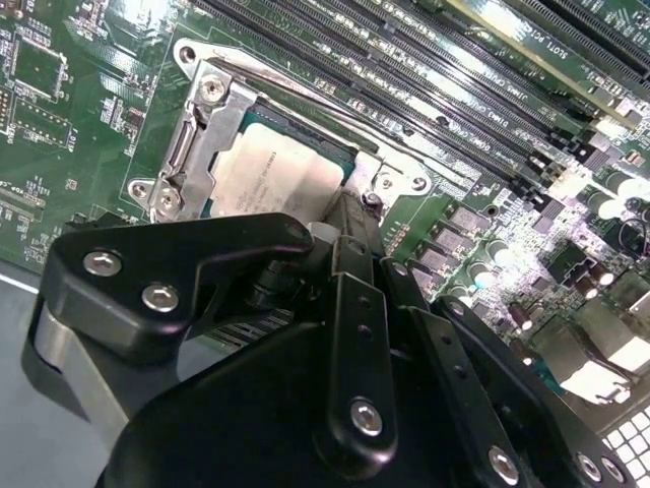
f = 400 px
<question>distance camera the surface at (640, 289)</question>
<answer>The surface at (640, 289) sits about 161 mm away.</answer>
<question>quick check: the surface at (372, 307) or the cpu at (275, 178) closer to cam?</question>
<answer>It's the surface at (372, 307).</answer>
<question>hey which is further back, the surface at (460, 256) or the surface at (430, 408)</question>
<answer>The surface at (460, 256) is the more distant one.</answer>
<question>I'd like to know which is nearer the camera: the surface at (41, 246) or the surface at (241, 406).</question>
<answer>The surface at (241, 406) is nearer.</answer>
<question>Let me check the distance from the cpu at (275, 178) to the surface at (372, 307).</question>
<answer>About 74 mm apart.</answer>
